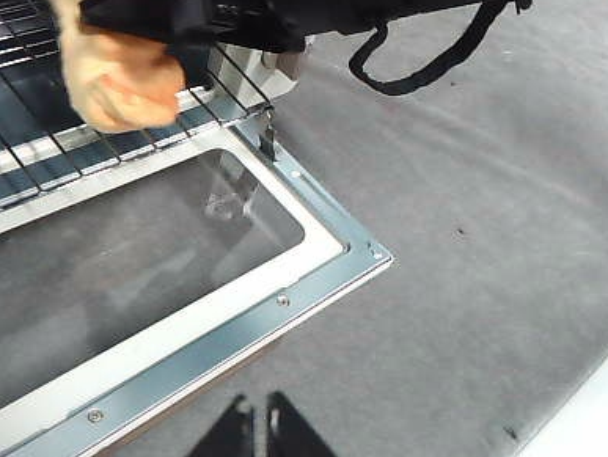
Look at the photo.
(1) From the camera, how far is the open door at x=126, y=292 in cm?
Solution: 41 cm from the camera.
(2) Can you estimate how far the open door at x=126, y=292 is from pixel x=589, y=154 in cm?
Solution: Around 45 cm, point to point.
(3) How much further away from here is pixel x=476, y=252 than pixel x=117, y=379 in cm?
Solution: Pixel x=476, y=252 sits 20 cm further back.
